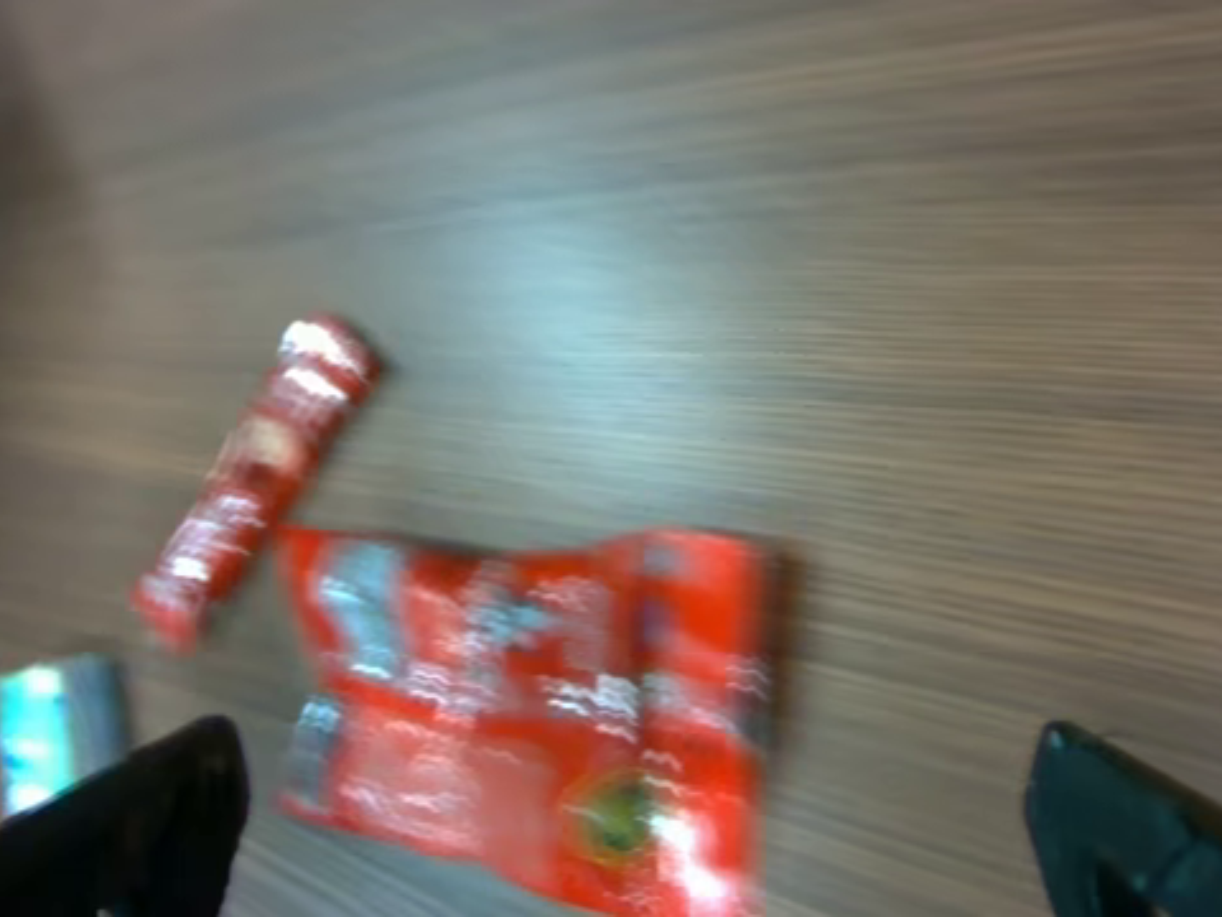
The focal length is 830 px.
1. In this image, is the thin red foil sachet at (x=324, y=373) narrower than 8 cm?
Yes
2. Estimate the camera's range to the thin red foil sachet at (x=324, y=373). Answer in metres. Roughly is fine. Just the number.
0.29
